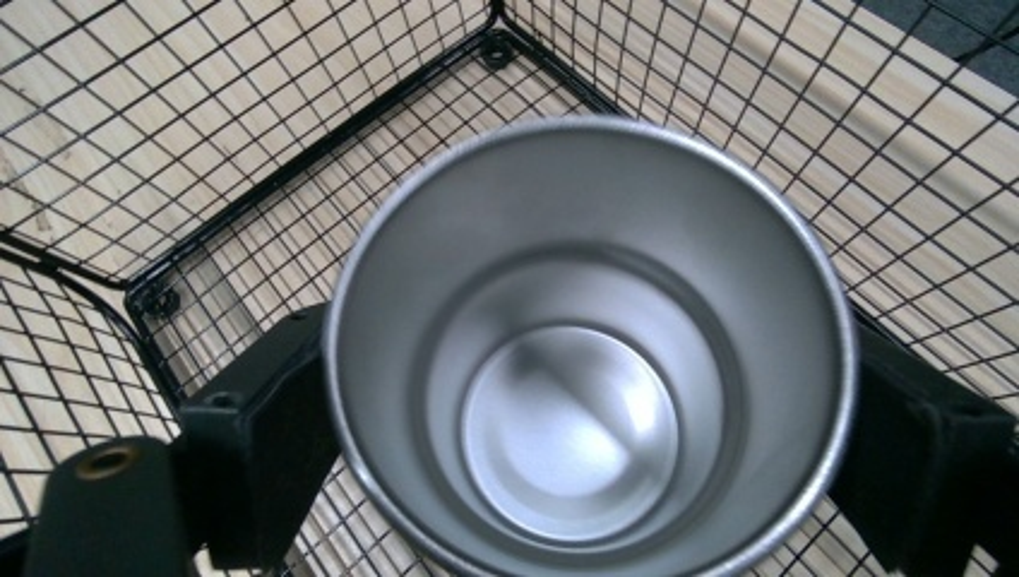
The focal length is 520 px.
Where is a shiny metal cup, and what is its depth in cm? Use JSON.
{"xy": [592, 344], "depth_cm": 10.9}
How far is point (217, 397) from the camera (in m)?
0.061
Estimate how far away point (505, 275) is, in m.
0.099
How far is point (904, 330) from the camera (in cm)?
18.3
